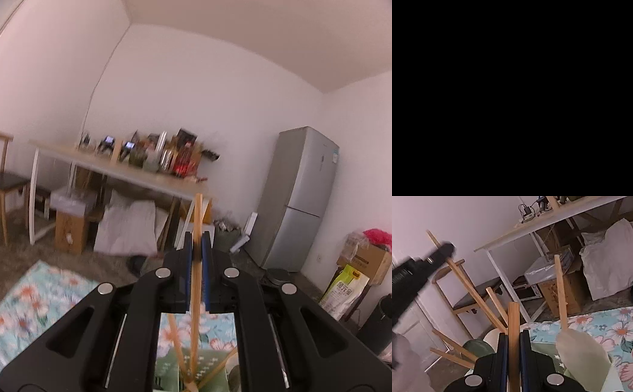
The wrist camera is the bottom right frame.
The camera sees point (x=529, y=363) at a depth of 9 cm.
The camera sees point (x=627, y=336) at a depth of 34 cm.
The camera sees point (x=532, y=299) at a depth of 209 cm.
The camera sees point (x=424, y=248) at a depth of 175 cm.
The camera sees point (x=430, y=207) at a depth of 180 cm.
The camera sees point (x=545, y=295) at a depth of 153 cm.
